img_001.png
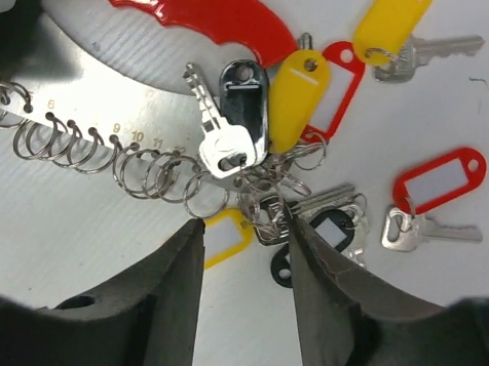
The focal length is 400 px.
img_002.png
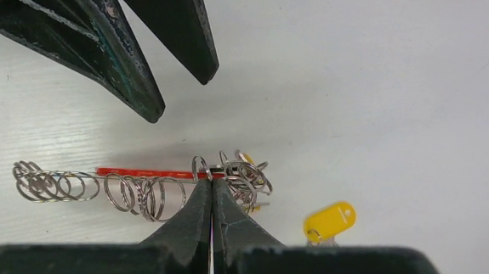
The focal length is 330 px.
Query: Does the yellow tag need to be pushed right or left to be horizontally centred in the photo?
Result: left
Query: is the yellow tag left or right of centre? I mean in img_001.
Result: right
